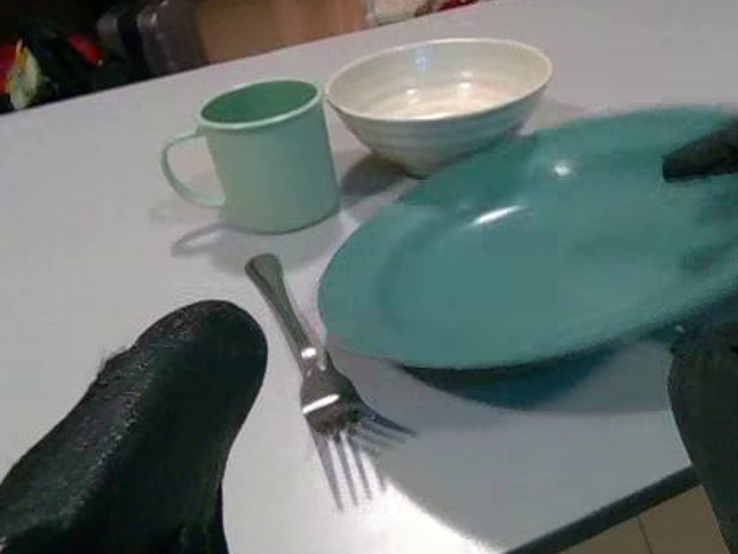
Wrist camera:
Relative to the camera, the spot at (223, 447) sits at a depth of 8.6 centimetres.
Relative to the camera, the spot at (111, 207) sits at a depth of 48.1 centimetres.
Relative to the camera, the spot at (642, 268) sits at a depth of 30.4 centimetres.
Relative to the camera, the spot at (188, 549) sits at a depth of 7.3 centimetres.
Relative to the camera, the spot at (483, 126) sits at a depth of 37.4 centimetres.
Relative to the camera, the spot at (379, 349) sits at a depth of 26.8 centimetres.
